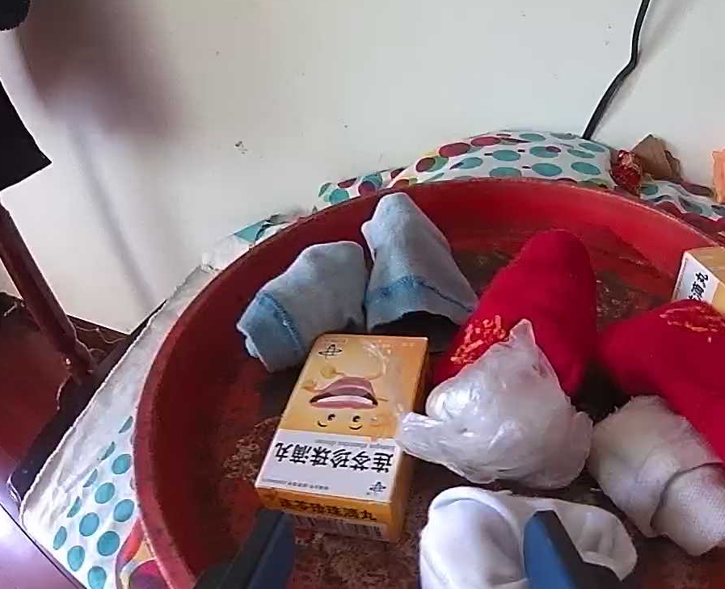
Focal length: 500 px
Is a yellow carton in the frame? Return a boolean.
Answer:
true
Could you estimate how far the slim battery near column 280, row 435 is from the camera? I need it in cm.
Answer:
slim battery not visible
How far does the camera sit from point column 129, row 64? I need it in cm.
Answer:
67 cm
